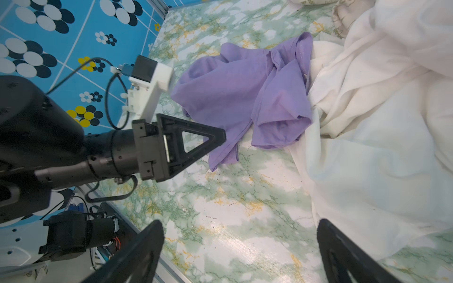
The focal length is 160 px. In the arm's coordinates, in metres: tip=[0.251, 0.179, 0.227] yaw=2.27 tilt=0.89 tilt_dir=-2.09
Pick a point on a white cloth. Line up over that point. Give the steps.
White cloth: at (371, 154)
Where the gripper would land: (284, 208)
Offset right in the picture ≈ 0.100 m
Offset up in the picture ≈ 0.051 m
Picture right, in the arm's axes = (cos(yaw), sin(yaw)) = (cos(2.27), sin(2.27)) = (-0.644, 0.765)
Picture up, in the arm's axes = (-sin(yaw), cos(yaw)) = (-0.765, -0.644)
Move = offset right × picture right + offset up × picture up = 0.100 × (-0.644, 0.765) + 0.051 × (-0.765, -0.644) = (-0.103, 0.044) m
New position = tip + move = (0.251, 0.179) + (-0.103, 0.044) = (0.148, 0.223) m
Length of the move = √((-0.103)² + 0.044²) = 0.112 m
Lined up to begin with (within 0.02 m)? 0.112 ≥ 0.02, so no
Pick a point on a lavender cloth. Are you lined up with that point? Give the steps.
Lavender cloth: at (244, 86)
Where the gripper would land: (284, 208)
Offset right in the picture ≈ -0.056 m
Offset up in the picture ≈ 0.232 m
Picture right, in the arm's axes = (cos(yaw), sin(yaw)) = (cos(2.27), sin(2.27)) = (-0.644, 0.765)
Picture up, in the arm's axes = (-sin(yaw), cos(yaw)) = (-0.765, -0.644)
Move = offset right × picture right + offset up × picture up = -0.056 × (-0.644, 0.765) + 0.232 × (-0.765, -0.644) = (-0.141, -0.192) m
New position = tip + move = (0.251, 0.179) + (-0.141, -0.192) = (0.110, -0.013) m
Length of the move = √((-0.141)² + (-0.192)²) = 0.238 m
Lined up (within 0.02 m)? 0.238 ≥ 0.02, so no
